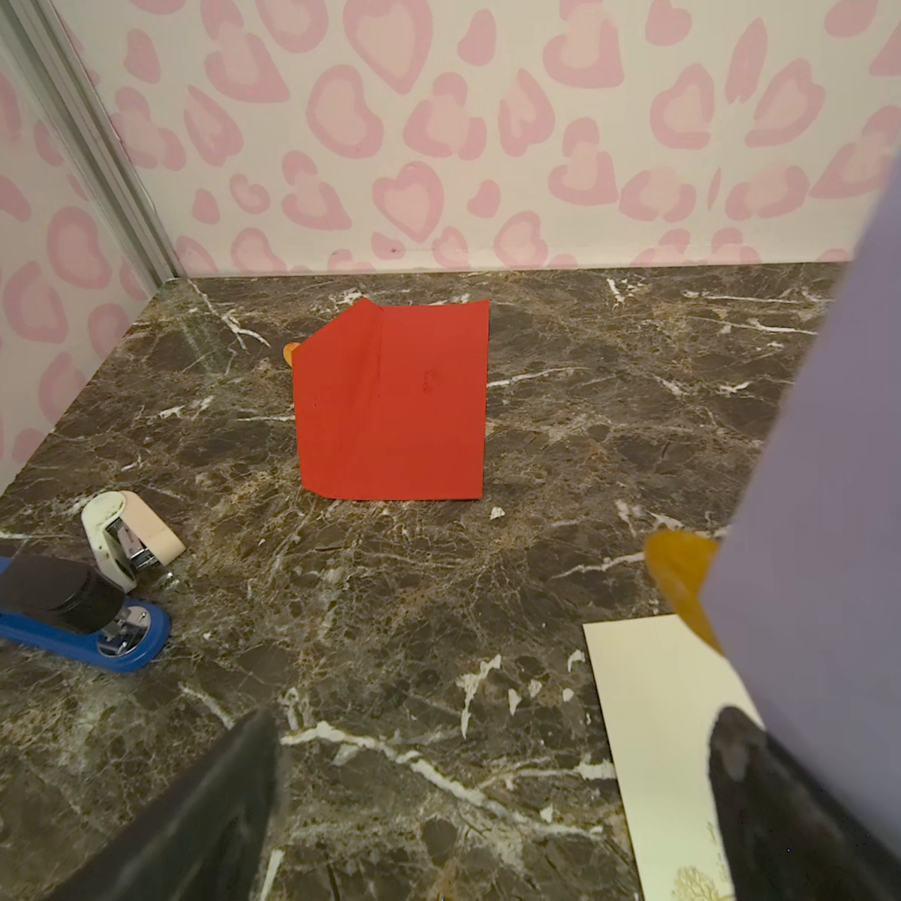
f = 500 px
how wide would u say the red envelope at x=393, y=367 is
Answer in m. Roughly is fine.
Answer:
0.15
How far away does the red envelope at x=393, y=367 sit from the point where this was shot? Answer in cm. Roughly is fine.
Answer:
43
